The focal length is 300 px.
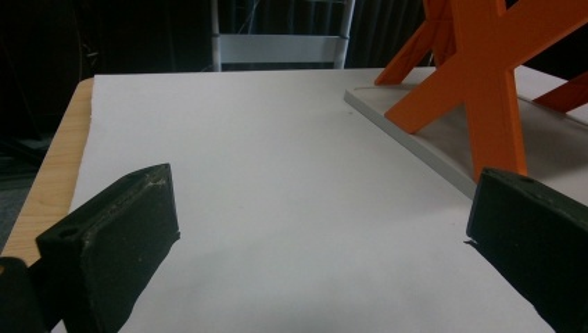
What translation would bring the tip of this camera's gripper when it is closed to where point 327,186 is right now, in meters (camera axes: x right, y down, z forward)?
(0.014, 0.007, 0.099)

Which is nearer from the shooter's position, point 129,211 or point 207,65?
point 129,211

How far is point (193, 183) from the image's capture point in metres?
0.202

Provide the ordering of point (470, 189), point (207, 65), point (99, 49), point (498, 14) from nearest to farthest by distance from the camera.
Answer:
1. point (498, 14)
2. point (470, 189)
3. point (99, 49)
4. point (207, 65)

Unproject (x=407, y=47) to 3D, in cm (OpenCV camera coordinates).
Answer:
(13.6, -14.3, 36.1)

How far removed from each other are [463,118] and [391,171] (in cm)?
13.3

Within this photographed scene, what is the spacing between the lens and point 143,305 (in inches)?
5.19

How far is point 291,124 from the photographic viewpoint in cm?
28.6

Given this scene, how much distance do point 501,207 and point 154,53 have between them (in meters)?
1.917

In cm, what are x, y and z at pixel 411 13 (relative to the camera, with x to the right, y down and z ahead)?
(106.7, -140.2, 272.9)

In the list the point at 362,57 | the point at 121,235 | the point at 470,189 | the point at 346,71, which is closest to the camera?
the point at 121,235

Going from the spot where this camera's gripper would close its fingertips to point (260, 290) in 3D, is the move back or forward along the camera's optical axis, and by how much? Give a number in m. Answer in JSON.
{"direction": "forward", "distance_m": 0.029}

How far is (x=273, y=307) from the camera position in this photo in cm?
13.7

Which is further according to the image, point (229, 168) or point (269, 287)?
point (229, 168)

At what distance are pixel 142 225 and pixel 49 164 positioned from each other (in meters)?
0.225

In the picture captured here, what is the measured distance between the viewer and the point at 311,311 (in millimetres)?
136

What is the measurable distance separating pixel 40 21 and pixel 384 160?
4.879 feet

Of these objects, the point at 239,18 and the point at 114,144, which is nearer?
the point at 114,144

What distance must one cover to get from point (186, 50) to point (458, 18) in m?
1.829

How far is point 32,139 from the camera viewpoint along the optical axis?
4.162 feet

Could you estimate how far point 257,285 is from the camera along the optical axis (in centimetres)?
14.5

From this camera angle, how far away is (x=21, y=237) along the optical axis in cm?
17.7

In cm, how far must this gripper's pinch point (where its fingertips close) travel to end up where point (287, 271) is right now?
6.1

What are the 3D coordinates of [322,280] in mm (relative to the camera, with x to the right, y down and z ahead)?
(14, 57, 150)

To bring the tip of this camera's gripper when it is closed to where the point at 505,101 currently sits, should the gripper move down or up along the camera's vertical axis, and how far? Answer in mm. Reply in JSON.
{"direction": "up", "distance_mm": 47}

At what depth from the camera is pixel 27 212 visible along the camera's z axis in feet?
0.632

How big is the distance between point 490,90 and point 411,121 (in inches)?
2.84
